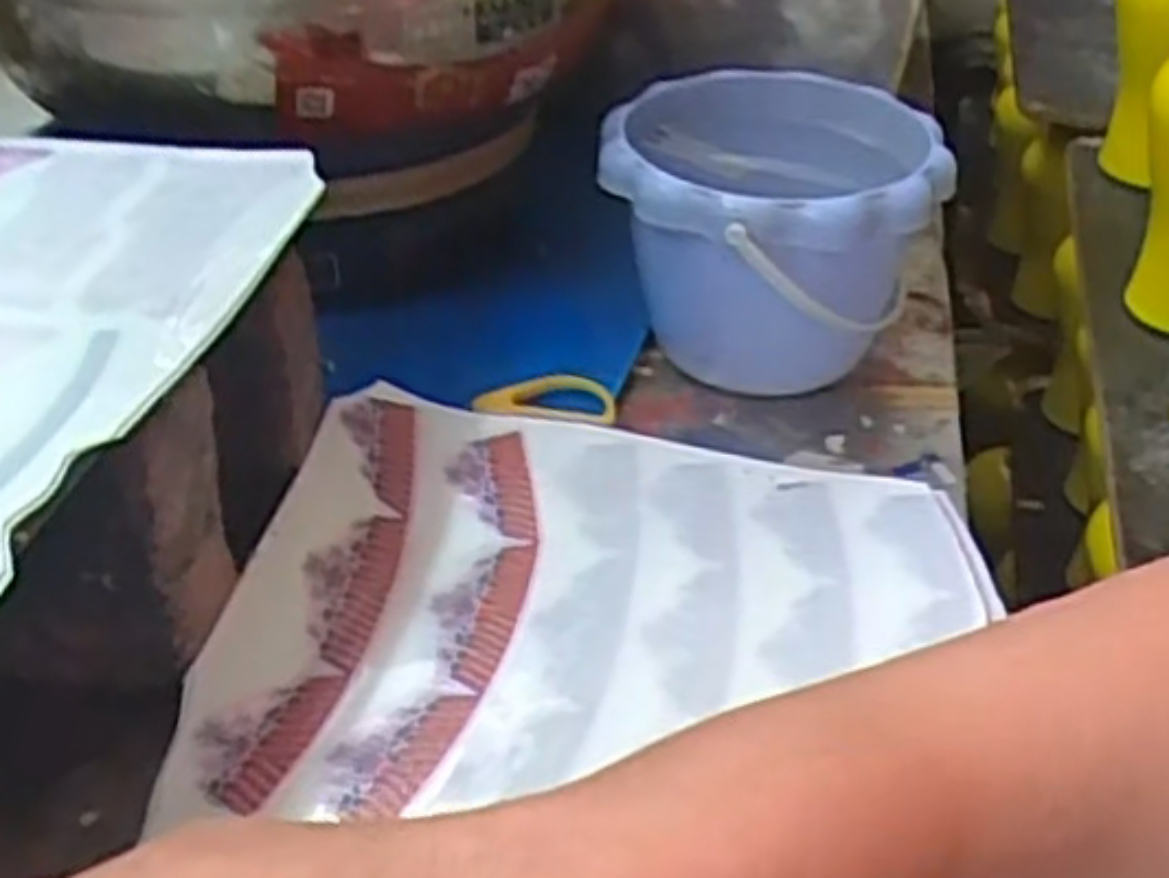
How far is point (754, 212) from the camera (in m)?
0.590
